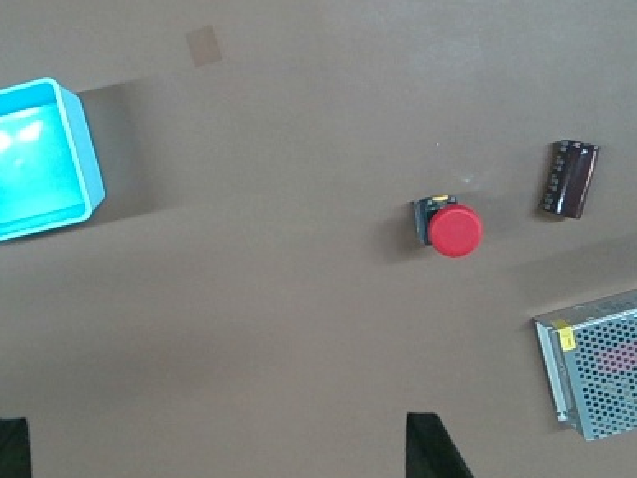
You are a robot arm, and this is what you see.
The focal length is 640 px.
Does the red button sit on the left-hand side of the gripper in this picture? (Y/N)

N.

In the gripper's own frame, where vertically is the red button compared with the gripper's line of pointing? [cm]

up by 0.9

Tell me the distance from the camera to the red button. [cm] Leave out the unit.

46.0

